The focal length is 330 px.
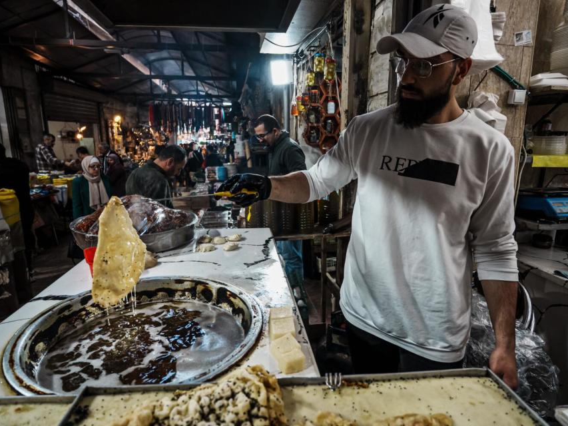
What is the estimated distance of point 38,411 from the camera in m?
0.85

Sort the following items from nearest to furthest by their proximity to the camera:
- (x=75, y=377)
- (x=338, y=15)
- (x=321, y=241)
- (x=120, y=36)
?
(x=75, y=377)
(x=321, y=241)
(x=338, y=15)
(x=120, y=36)

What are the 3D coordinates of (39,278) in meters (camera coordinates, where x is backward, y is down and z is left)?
(-5.65, 1.09, 4.05)

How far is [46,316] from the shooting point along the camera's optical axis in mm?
1593

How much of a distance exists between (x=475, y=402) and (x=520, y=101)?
2.54 metres

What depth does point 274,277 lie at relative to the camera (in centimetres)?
202

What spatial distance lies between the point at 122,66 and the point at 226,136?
735 cm

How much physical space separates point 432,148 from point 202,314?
4.90 feet

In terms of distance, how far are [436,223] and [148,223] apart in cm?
200

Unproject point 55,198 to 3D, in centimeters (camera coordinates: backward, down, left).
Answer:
(-759, -33, 509)

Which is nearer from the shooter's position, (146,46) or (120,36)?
(146,46)

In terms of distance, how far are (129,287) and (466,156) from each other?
1.79 m

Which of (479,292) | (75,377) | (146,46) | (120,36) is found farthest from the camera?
(120,36)

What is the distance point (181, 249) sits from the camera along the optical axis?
2613 millimetres

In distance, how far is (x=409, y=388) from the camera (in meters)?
0.86

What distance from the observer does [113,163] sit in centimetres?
701

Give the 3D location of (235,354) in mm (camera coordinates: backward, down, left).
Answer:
(-1262, 536, 183)

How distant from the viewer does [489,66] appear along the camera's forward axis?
76.8 inches

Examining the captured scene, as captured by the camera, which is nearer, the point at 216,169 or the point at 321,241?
the point at 321,241

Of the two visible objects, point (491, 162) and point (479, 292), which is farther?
point (479, 292)

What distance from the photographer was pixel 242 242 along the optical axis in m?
2.71

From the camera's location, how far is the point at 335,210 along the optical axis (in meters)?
4.15

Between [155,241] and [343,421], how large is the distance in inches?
79.6
